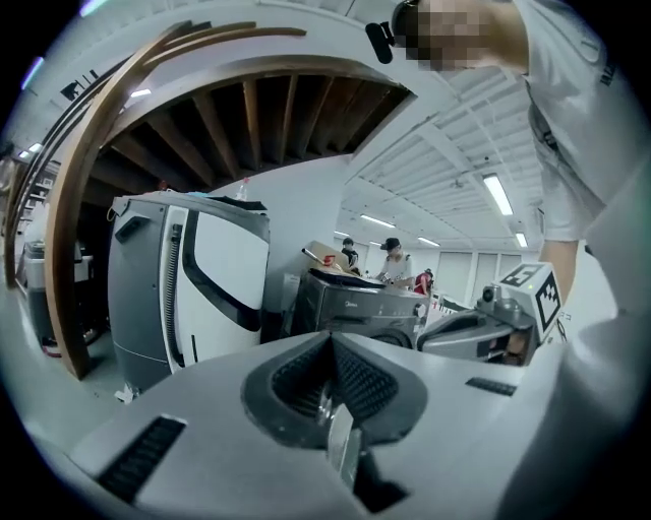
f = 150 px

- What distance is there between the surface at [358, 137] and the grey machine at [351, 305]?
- About 2.07m.
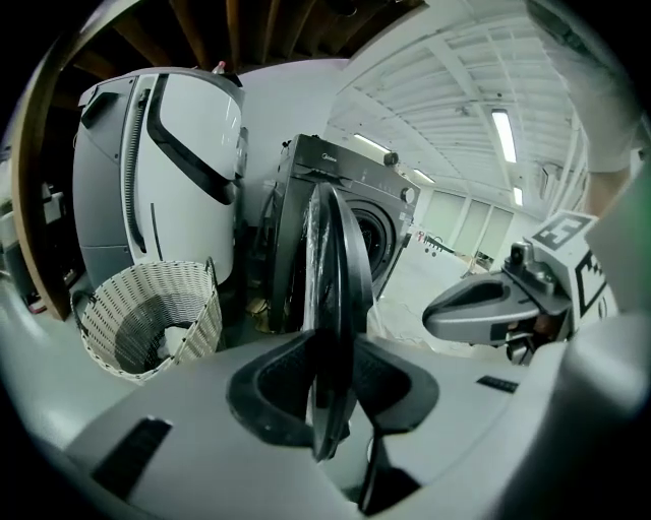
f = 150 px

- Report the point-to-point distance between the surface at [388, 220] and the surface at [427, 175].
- About 5.76m.
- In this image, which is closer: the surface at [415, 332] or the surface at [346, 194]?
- The surface at [346, 194].
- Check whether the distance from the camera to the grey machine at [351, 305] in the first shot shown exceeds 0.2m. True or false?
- True.
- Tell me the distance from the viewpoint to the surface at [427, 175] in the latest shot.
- About 4.47m.
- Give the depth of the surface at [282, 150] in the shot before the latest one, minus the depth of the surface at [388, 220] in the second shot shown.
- 0.70m.
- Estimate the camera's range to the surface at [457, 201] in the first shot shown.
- About 2.51m.
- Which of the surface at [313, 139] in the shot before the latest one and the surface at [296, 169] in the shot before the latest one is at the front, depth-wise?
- The surface at [313, 139] in the shot before the latest one.
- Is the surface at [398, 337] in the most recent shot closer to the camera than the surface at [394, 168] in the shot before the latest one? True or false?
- True.
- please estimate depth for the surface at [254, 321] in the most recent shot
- About 0.75m.
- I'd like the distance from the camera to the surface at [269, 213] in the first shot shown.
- About 1.71m.
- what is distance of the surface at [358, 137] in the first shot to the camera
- About 1.64m.
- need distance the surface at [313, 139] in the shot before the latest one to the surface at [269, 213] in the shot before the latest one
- About 1.00m.
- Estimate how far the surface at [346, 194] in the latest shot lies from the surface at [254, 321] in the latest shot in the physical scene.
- About 0.76m.
